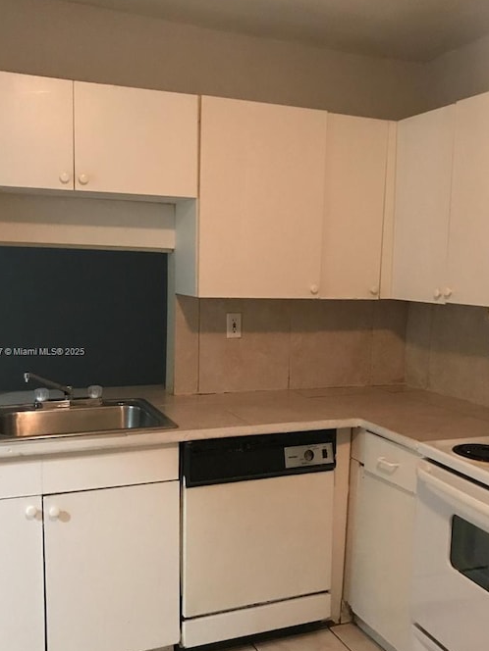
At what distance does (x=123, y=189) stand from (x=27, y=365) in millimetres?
949

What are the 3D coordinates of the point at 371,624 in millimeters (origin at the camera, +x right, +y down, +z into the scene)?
(468, 1102, 2433)

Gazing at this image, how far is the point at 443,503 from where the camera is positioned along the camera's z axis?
195 centimetres

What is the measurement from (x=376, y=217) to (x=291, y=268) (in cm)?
44

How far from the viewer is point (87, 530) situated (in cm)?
217

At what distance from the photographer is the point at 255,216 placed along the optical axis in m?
2.54

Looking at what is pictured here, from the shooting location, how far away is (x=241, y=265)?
253cm

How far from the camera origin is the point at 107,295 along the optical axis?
2993 mm

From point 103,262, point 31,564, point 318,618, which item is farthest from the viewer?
point 103,262

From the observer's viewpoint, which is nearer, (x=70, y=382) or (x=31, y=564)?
(x=31, y=564)

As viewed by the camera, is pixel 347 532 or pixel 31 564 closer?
pixel 31 564

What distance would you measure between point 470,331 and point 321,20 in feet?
4.49

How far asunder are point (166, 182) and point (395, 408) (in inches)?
48.3

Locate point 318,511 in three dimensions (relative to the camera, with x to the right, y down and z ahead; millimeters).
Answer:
(276, 693, 2483)

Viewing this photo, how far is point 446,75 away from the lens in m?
2.98

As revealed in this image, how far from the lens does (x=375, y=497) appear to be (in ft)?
7.87

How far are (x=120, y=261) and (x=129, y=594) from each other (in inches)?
55.1

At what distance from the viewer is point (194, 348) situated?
2817mm

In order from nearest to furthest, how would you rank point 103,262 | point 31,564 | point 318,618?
1. point 31,564
2. point 318,618
3. point 103,262

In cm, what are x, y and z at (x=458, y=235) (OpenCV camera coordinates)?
(77, -32, 242)

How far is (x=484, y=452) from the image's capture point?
198 centimetres

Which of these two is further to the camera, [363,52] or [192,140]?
[363,52]

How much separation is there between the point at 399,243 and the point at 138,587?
5.37 feet
